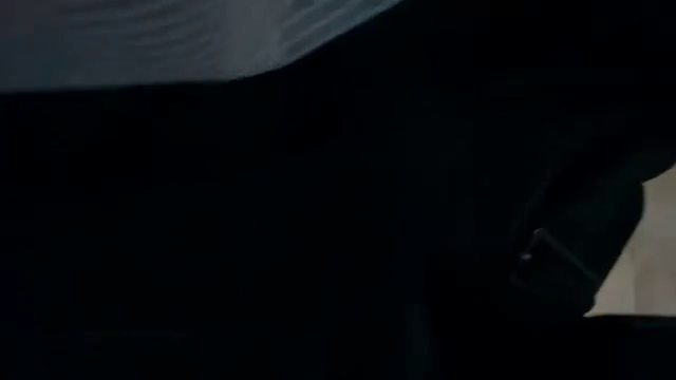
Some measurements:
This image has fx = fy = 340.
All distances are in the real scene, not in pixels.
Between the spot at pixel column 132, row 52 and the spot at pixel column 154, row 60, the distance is 0.8 cm.
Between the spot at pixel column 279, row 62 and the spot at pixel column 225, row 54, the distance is 2.2 cm.
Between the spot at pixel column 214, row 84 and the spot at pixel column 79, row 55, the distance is 4.7 cm.
